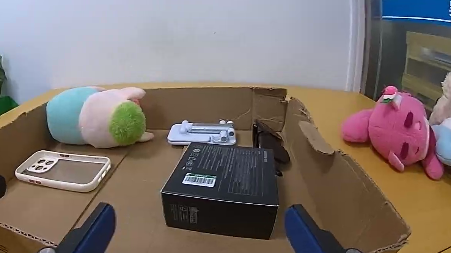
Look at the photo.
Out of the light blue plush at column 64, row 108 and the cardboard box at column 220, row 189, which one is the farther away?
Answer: The light blue plush.
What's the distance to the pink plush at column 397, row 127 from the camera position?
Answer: Approx. 27.2 cm.
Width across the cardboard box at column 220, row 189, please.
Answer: Approx. 9.9 cm.
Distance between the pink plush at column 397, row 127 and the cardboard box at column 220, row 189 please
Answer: Approx. 31.4 cm.
